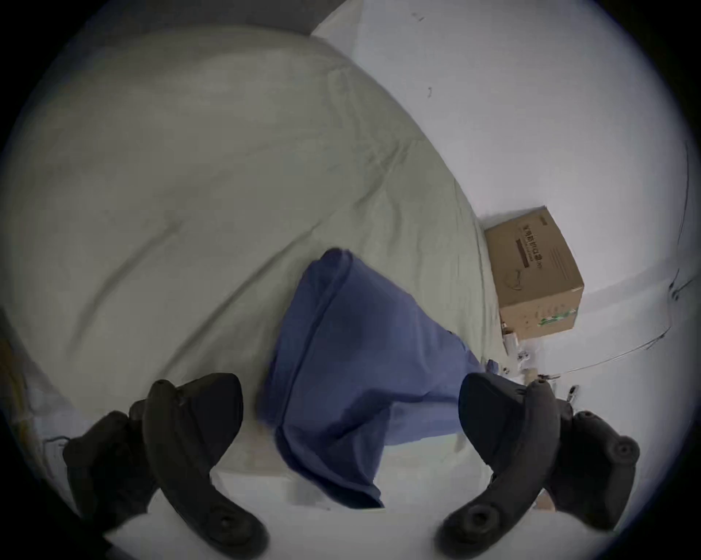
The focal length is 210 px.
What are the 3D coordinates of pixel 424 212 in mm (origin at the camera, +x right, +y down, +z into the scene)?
(138, -130, 363)

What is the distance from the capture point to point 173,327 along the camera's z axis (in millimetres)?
77

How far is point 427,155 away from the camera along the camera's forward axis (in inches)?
24.18

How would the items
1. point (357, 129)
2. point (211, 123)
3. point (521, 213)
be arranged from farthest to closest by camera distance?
point (521, 213), point (357, 129), point (211, 123)

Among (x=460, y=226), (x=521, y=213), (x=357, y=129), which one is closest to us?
(x=357, y=129)

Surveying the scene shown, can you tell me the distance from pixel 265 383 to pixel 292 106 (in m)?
0.291

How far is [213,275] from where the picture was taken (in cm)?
10.0

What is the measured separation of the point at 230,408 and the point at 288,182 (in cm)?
16.4

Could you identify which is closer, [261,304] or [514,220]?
[261,304]

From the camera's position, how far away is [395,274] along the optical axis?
228 mm

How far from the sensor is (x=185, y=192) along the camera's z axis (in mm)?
96

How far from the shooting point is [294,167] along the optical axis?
0.548 feet

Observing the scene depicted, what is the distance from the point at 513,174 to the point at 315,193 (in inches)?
49.29

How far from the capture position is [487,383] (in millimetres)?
64

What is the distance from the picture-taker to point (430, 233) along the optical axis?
349 millimetres

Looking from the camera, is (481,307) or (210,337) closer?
(210,337)

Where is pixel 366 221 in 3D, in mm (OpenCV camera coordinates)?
(17, -65, 218)

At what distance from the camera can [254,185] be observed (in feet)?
0.437

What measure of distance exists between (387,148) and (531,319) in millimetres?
1167

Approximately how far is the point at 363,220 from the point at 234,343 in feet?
0.558

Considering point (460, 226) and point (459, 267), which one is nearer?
point (459, 267)

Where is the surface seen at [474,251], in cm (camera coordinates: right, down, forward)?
(43.4, -10.6, 64.5)

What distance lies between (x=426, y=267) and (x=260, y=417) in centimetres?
27.7
